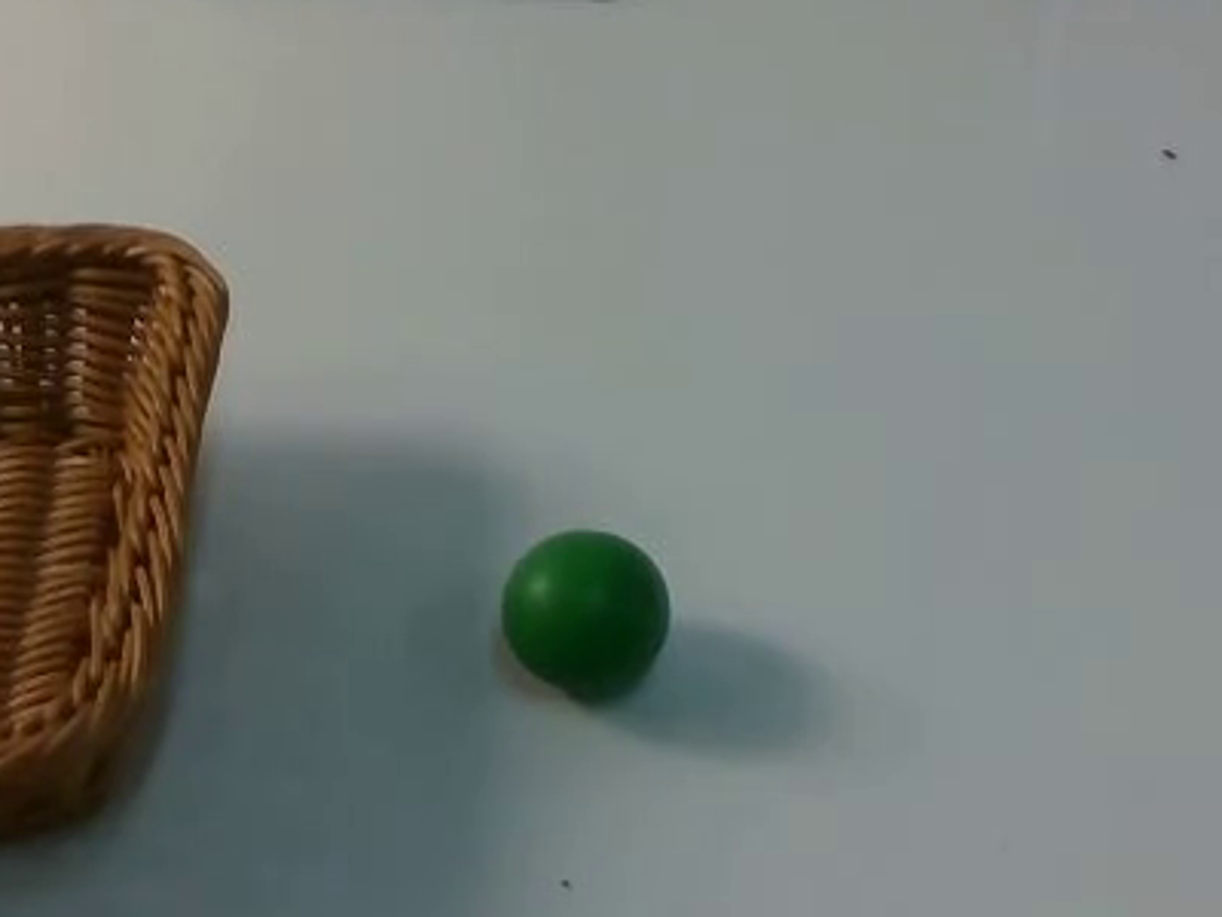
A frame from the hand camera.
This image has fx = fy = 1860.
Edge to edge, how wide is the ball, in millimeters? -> 44 millimetres
